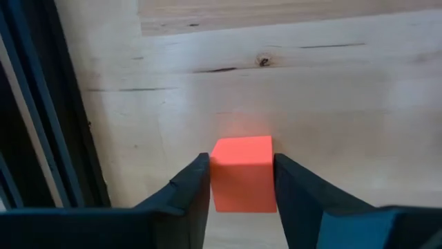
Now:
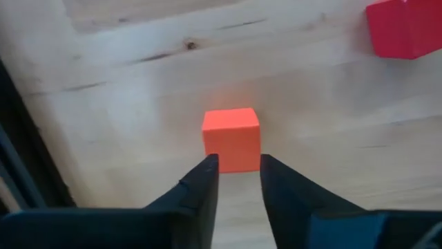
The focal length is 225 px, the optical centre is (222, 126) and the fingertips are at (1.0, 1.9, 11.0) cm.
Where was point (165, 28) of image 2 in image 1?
[240, 39]
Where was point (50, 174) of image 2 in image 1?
[93, 170]
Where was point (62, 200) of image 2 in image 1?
[99, 198]
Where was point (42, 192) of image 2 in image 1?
[82, 188]
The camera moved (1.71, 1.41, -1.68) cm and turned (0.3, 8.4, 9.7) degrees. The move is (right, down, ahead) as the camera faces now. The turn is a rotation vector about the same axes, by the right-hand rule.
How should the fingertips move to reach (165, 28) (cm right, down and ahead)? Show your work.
Match in image 1: (240, 39)
Lens distortion: small
With the camera's turn undone = (240, 39) rotated by (-0.3, -8.4, -9.7) degrees = (192, 41)
Disparity in x = 192 - 165 = 27 px
Pixels from centre = 192 - 222 = -30 px
Depth = (focal length * move right - pixels from centre * move ahead) / disparity = (225 * 1.71 - (-30) * (-1.68)) / 27 = (384.75 - 50.4) / 27 = 334.35 / 27 = 12.4 cm
Right of the camera = (x - centre x) * depth / focal length = (165 - 222) * 12.4 / 225 = -3.1 cm
Down from the camera = (y - centre y) * depth / focal length = (28 - 126) * 12.4 / 225 = -5.4 cm
From the fingertips = (right, down, depth) - fingertips = (-3.1, -5.4, 12.4) - (1.0, 1.9, 11.0) = (-4.1, -7.3, 1.4) cm
Would the fingertips close on that exact spot? no
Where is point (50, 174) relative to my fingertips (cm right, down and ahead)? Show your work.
Match in image 1: (93, 170)
Lens distortion: small
With the camera's turn undone = (93, 170) rotated by (-0.3, -8.4, -9.7) degrees = (56, 202)
Disparity in y = 202 - 174 = 28 px
Pixels from centre = 202 - 126 = 76 px
Depth = (focal length * move down - pixels from centre * move ahead) / disparity = (225 * 1.41 - 76 * (-1.68)) / 28 = (317.25 - (-127.68)) / 28 = 444.93 / 28 = 15.9 cm
Right of the camera: about -12.3 cm
Down from the camera: about 3.5 cm
From the fingertips = (right, down, depth) - fingertips = (-12.3, 3.5, 15.9) - (1.0, 1.9, 11.0) = (-13.3, 1.6, 4.9) cm
Would the fingertips close on that exact spot? no
